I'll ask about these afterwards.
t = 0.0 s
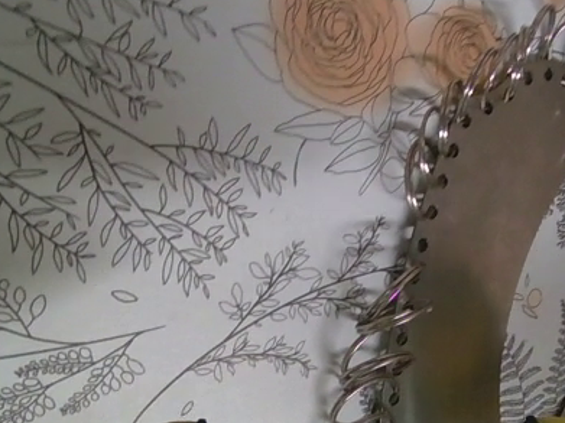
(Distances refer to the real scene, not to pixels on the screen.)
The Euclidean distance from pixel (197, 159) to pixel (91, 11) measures 1.4 inches.
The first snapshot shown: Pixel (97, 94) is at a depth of 4.9 inches.
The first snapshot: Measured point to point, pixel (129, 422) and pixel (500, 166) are 5.0 inches apart.
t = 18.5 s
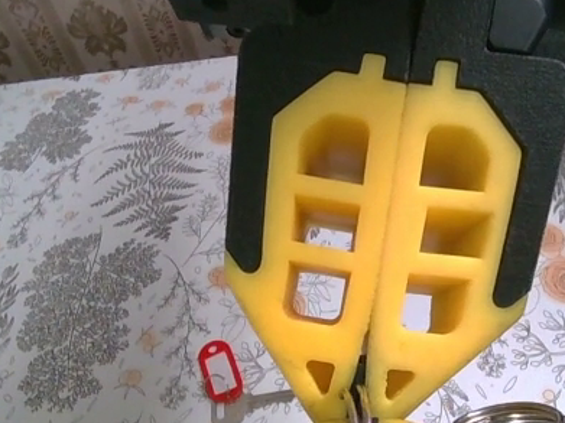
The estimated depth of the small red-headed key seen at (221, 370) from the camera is 14.6 inches.
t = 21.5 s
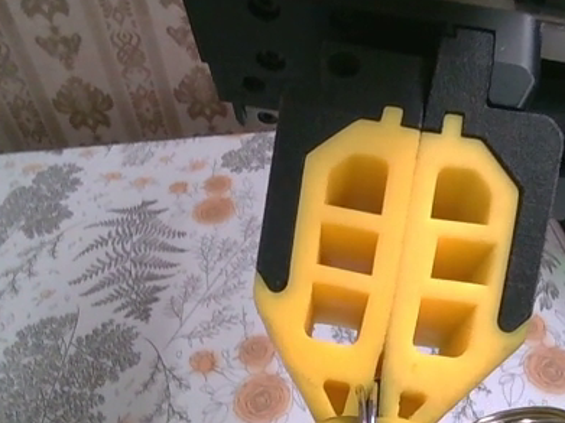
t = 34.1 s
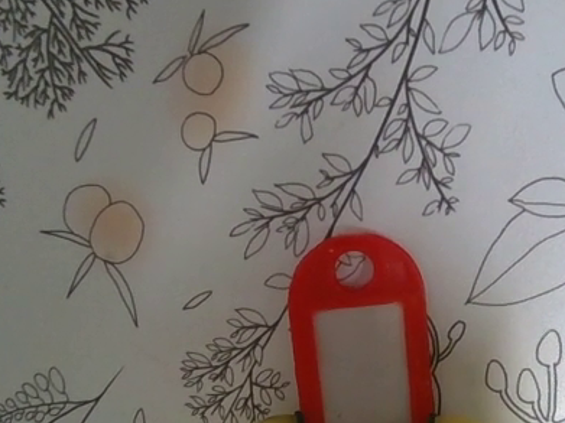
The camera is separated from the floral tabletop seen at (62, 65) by 3.9 inches.
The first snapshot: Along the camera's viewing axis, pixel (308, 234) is 5.9 inches out.
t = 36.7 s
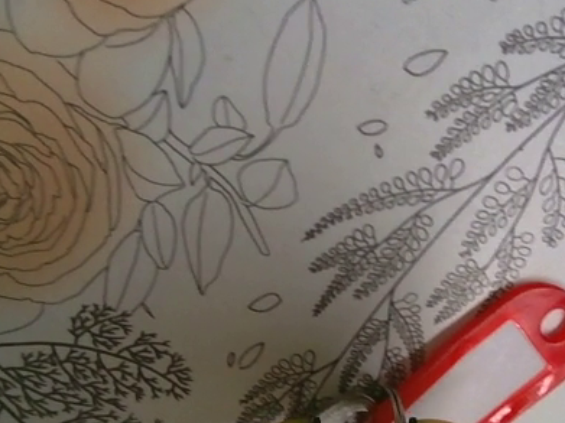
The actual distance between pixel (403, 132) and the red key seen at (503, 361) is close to 1.9 inches.
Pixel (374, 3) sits 3.4 inches from the camera.
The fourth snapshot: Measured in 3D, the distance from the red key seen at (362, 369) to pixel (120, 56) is 2.5 inches.
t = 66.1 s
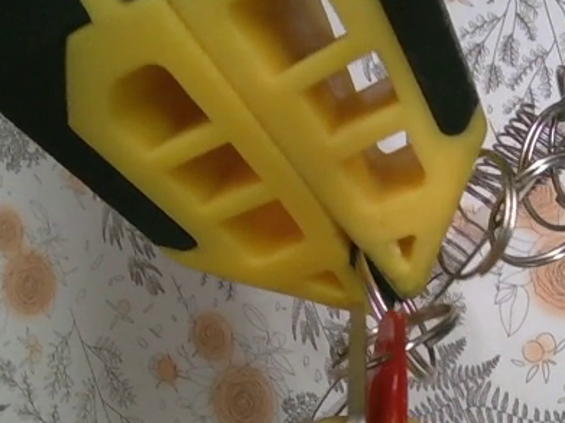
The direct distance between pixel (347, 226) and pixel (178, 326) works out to 11.2 inches.
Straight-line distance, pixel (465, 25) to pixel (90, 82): 10.5 inches.
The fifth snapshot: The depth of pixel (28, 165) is 3.6 inches.
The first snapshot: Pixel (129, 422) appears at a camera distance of 5.4 inches.
